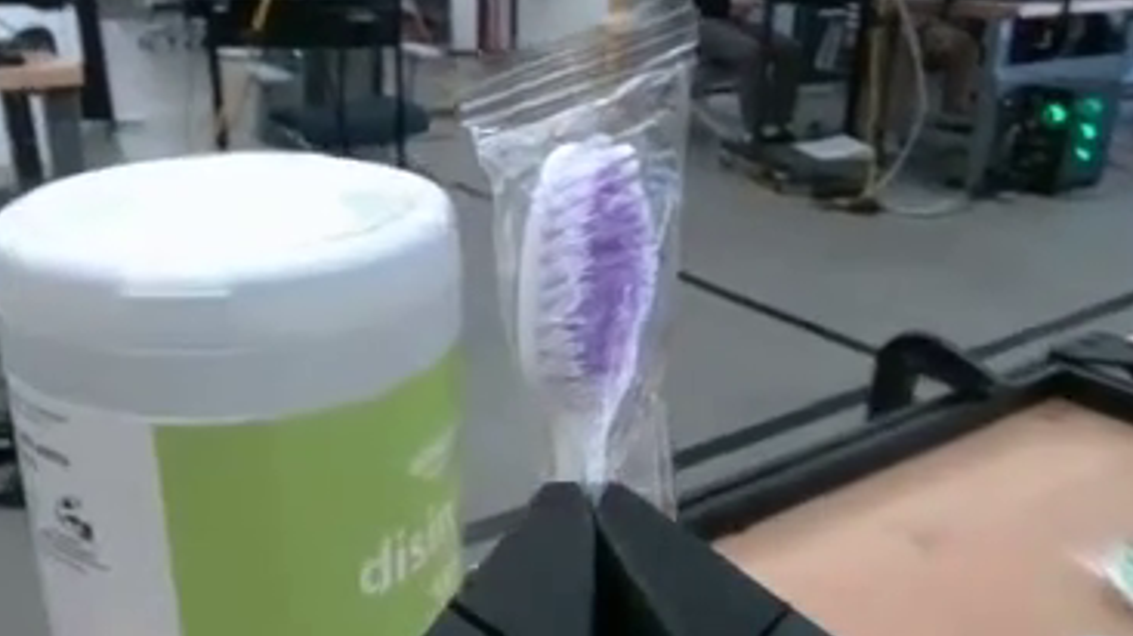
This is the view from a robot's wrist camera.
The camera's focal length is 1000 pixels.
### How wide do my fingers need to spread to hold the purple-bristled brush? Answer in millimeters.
Around 13 millimetres across.

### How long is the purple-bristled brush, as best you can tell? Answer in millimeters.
Looks like 37 millimetres.

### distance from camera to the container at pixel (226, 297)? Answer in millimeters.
It's about 190 millimetres away.

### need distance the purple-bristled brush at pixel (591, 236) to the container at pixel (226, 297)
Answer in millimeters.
102 millimetres

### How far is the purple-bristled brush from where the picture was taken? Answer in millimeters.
Around 108 millimetres.

